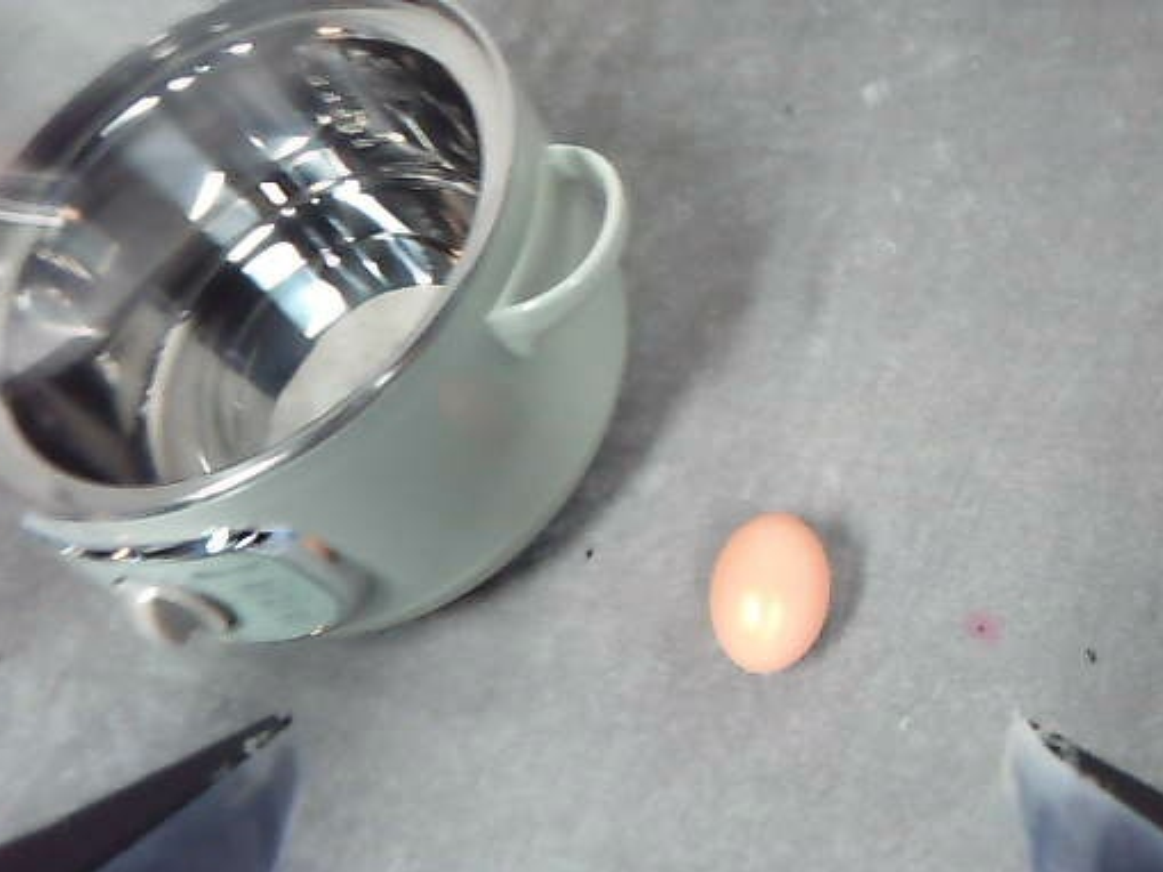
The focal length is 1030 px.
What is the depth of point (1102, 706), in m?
0.346
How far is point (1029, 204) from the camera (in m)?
0.432
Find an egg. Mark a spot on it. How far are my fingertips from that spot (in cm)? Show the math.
Where the fingertips would meet: at (675, 743), depth ≈ 13.4 cm
Egg: at (773, 569), depth ≈ 36.0 cm
Ahead = object depth - fingertip depth = 36.0 - 13.4 = 22.6 cm
Right of the fingertips ≈ 3.4 cm
Down from the fingertips ≈ -1.7 cm
Straight-line distance = √(ahead² + right² + down²) = √(22.6² + 3.4² + (-1.7)²) = 22.9 cm
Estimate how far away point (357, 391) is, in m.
0.314
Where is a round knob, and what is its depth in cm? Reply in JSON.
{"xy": [167, 615], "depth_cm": 35.7}
